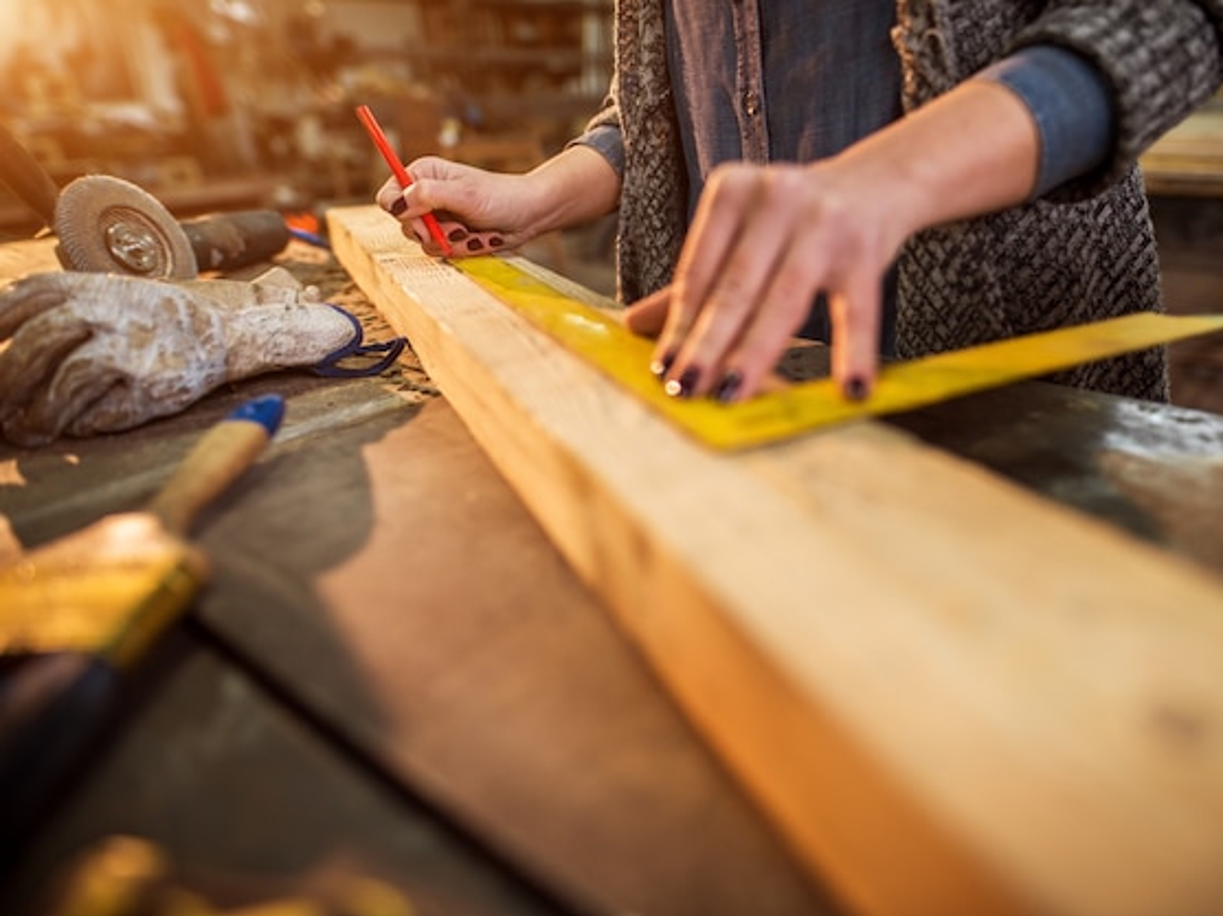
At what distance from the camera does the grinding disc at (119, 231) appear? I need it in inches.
About 25.8 inches
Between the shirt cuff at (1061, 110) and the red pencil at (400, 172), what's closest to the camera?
The shirt cuff
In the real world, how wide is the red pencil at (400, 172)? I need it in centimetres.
About 0.9 centimetres
